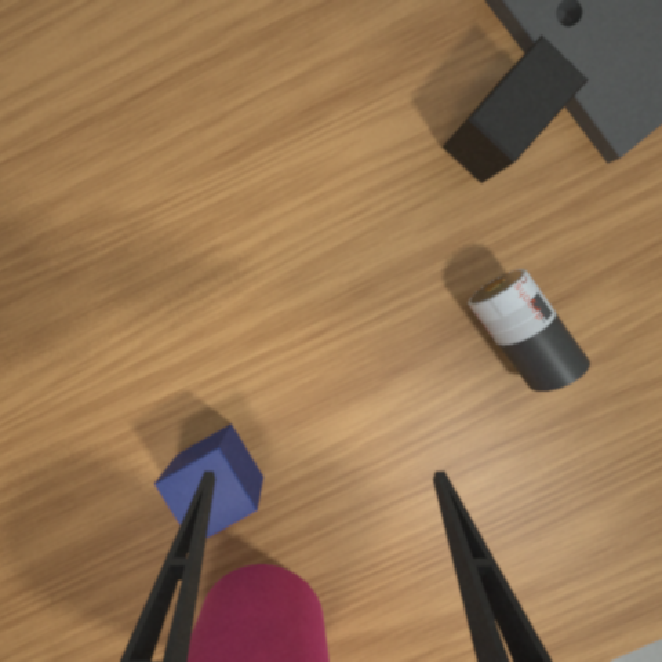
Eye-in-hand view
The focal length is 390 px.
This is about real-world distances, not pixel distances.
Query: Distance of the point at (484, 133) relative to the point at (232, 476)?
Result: 21.1 cm
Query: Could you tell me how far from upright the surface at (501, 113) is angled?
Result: 90 degrees
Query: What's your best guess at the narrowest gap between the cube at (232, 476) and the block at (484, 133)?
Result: 20.3 cm
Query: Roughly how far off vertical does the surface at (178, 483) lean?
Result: 90 degrees
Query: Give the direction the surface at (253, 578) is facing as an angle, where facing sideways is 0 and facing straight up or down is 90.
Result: 3 degrees
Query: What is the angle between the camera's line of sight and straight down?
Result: 7 degrees
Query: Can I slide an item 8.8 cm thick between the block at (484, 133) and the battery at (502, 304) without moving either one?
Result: nope
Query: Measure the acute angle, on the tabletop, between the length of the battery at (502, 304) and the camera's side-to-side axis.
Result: 53 degrees
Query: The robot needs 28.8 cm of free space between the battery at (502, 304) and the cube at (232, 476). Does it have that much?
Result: nope
